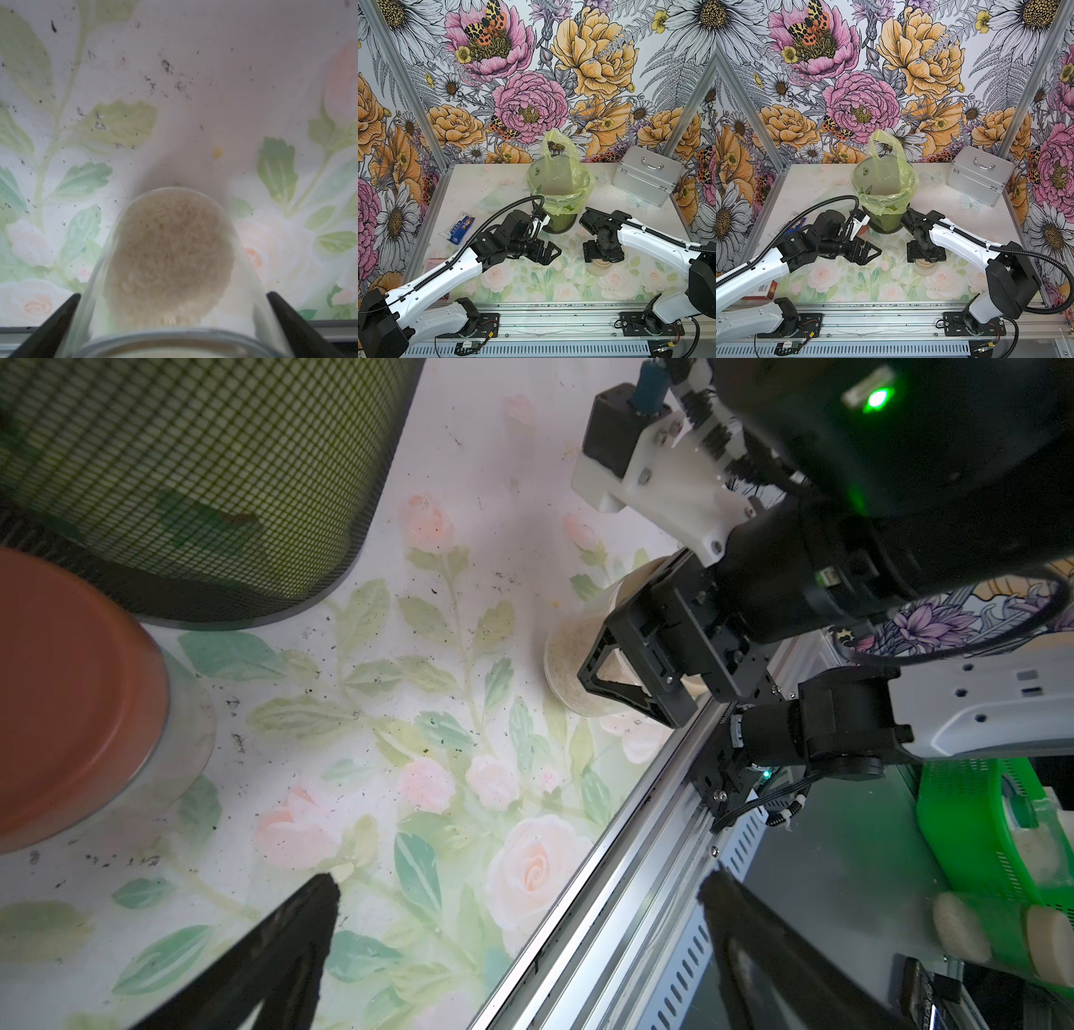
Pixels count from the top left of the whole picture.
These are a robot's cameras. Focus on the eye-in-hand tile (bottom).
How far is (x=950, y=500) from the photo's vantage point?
0.402 ft

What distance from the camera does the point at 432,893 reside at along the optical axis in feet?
0.804

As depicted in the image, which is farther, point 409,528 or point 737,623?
point 409,528

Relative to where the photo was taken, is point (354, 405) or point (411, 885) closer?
point (354, 405)

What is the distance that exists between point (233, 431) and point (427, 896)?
0.787 feet

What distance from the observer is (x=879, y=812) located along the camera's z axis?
1.787 ft

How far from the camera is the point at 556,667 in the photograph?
305 mm

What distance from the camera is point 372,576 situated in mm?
267

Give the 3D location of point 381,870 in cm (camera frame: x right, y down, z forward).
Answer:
(-8.9, 10.8, 23.3)

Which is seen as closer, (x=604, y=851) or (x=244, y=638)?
(x=244, y=638)

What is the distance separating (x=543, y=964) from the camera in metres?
0.273

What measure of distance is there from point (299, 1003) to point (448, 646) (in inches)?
8.74

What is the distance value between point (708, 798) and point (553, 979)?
0.217m

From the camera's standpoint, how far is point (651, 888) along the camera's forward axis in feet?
1.081

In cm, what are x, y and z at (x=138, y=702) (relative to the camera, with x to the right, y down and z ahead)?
(-12.4, 0.6, 12.0)

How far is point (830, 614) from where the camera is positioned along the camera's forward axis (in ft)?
0.524

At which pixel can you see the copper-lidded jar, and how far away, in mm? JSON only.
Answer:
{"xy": [86, 707], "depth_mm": 113}

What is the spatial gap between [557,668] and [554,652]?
13mm
